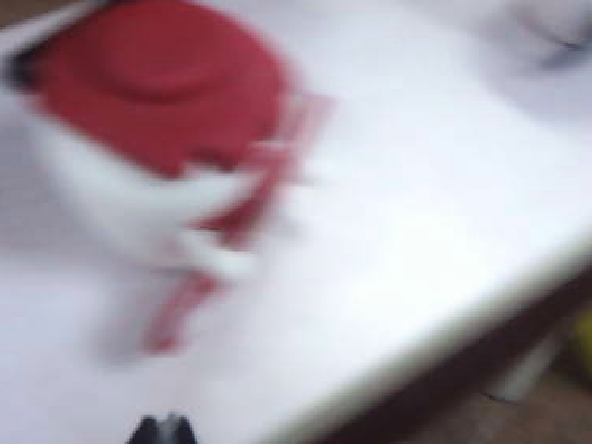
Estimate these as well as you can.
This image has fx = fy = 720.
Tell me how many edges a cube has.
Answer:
A cube has 12 edges.
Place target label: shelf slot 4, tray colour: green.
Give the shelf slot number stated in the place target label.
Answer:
The shelf slot number is 4.
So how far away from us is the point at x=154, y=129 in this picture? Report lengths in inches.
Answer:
Roughly 6.4 inches.
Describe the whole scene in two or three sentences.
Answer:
A blurry view shows a red and white object lying on a white surface, with a thin red part sticking out from it. The dark tip of a gripper shows at the bottom edge. Beyond the dark edge of the surface, a brownish floor and a bit of something yellow can be seen at the right.
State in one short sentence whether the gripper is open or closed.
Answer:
The gripper looks closed, though only its tip is visible at the bottom edge.
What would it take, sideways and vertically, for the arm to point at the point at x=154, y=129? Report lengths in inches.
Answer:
Left 0.4 inches, then up 0.2 inches.
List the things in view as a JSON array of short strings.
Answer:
["red and white object", "white surface", "dark gripper tip", "yellow object at the right edge", "blurry pale object in the top right corner"]
